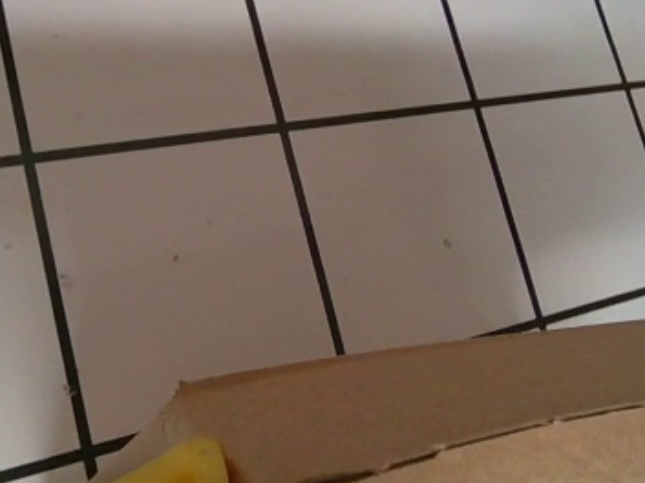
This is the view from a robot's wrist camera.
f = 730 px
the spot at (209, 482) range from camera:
0.08 m
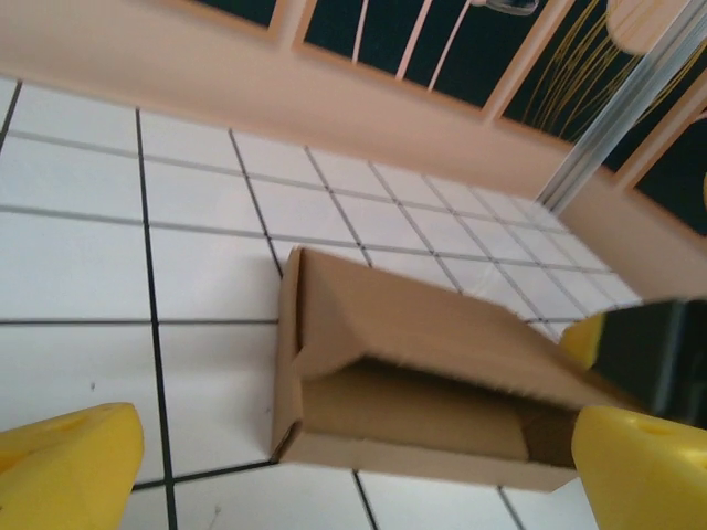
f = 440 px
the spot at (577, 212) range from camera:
0.83 m
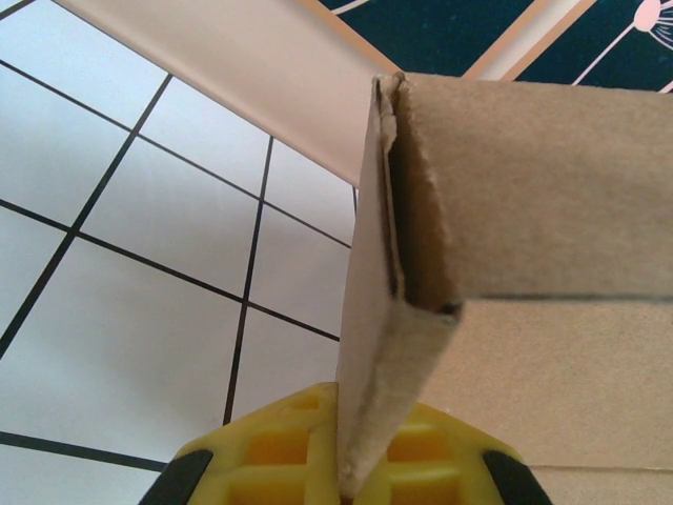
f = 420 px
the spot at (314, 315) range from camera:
0.29 m
